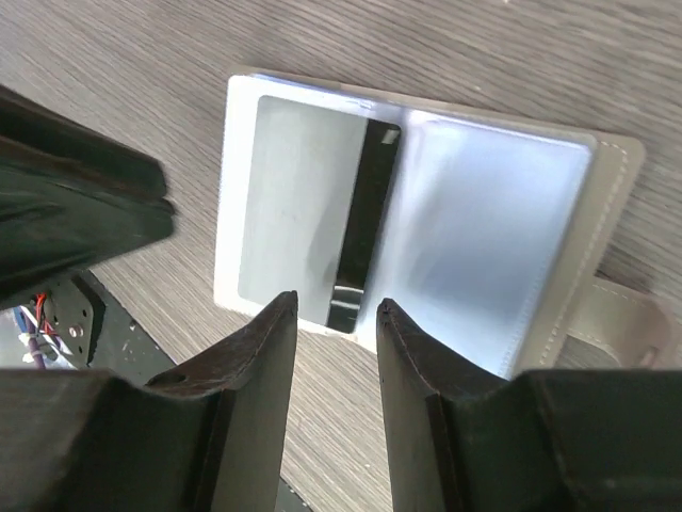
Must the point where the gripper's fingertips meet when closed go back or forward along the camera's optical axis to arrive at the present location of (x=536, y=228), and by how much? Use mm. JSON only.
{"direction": "back", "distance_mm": 22}

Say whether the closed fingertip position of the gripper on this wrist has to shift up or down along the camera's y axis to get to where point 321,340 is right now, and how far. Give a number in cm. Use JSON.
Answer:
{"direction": "down", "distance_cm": 2.2}

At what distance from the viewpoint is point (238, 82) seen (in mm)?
175

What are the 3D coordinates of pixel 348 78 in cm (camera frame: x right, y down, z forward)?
(0.2, -6.8, 16.0)

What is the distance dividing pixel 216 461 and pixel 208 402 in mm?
15

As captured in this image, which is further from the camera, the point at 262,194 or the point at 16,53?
the point at 16,53

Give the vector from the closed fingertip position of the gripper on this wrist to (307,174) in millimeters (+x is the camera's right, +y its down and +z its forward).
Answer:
(-11, -49, 10)

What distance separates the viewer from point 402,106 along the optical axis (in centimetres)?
15.0

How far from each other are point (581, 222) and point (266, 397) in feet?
0.346

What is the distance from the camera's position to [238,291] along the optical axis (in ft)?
0.628

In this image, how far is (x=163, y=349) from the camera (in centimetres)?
27.9

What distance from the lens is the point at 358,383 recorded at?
0.191 metres

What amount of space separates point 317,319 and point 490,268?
0.244ft

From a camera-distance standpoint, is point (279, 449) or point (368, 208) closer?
point (279, 449)

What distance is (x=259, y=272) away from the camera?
18.4 centimetres

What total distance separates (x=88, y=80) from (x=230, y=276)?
0.174 metres

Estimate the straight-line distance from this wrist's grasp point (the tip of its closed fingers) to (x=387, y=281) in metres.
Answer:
0.023

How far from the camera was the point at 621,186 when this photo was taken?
0.120 m

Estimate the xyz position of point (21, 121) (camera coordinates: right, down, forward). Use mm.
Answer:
(-102, -43, 131)

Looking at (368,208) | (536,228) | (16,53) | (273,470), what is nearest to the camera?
(273,470)

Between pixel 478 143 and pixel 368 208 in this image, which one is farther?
pixel 368 208

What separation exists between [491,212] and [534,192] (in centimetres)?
1.4

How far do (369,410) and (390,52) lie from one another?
0.150 meters

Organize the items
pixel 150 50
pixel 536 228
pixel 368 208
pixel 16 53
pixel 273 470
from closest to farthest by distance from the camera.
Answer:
pixel 273 470
pixel 536 228
pixel 368 208
pixel 150 50
pixel 16 53

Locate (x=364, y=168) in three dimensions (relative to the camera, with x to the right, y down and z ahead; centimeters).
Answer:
(0.8, -3.1, 14.8)

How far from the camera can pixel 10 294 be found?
0.409 ft

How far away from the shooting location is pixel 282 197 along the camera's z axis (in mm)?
168
